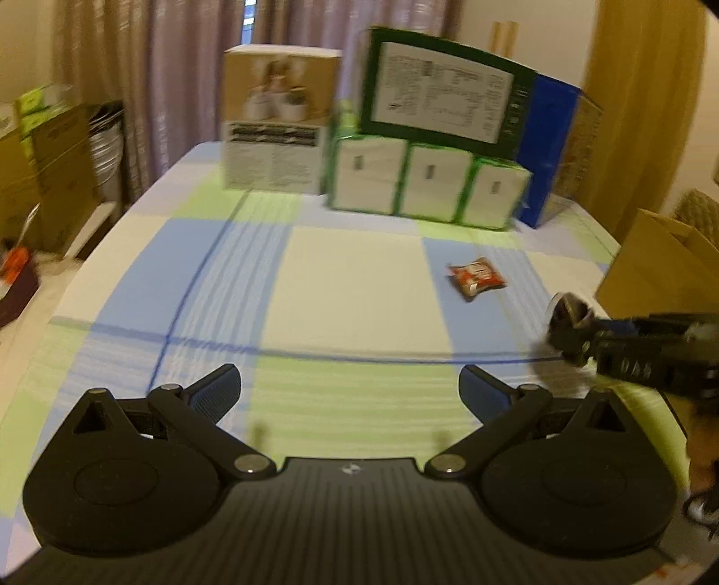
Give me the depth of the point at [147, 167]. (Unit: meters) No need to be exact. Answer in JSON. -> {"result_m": 1.22}
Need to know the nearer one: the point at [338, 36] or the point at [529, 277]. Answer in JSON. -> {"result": "point at [529, 277]"}
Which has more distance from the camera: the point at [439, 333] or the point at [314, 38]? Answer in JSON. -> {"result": "point at [314, 38]"}
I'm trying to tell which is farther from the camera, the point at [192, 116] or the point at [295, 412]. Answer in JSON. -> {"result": "point at [192, 116]"}
